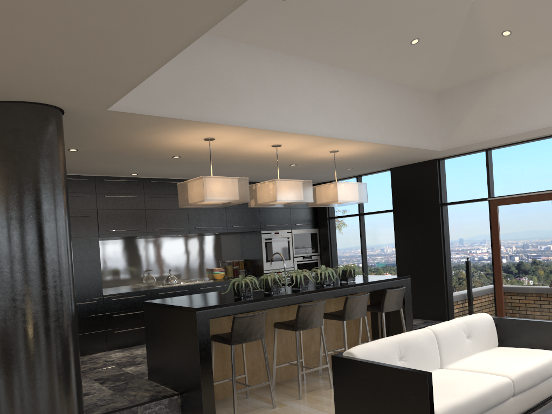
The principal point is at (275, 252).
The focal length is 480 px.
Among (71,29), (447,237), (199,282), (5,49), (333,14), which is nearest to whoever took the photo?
(71,29)

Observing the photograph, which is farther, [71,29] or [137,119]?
[137,119]

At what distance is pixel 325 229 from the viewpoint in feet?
30.5

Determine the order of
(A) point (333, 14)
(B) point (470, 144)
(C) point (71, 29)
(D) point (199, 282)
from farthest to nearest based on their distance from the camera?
(D) point (199, 282)
(B) point (470, 144)
(A) point (333, 14)
(C) point (71, 29)

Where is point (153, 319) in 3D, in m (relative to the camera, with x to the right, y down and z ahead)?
(-1.26, 0.70, 4.93)

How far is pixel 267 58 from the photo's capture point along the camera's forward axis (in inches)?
189

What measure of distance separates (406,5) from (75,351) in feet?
14.3

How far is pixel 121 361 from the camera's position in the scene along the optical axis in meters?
6.07

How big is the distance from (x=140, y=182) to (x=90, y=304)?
1.93 m

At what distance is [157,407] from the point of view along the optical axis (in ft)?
14.5

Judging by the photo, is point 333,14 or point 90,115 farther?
point 333,14

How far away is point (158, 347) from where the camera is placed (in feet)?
16.0

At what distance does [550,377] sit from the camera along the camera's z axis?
3.90 m

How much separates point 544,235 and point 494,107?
1.77 meters

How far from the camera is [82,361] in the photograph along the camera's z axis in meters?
6.22

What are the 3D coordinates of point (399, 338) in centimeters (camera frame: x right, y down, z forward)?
(96, 67, 370)

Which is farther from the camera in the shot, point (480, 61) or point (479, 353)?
point (480, 61)

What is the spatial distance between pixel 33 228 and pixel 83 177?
3.42m

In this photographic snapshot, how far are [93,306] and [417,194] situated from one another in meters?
5.19

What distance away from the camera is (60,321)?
11.7 ft

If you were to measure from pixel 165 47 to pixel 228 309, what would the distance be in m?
2.42

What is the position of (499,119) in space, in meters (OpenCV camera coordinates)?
(2.82, -1.67, 5.99)

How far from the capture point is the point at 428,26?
5.10 m
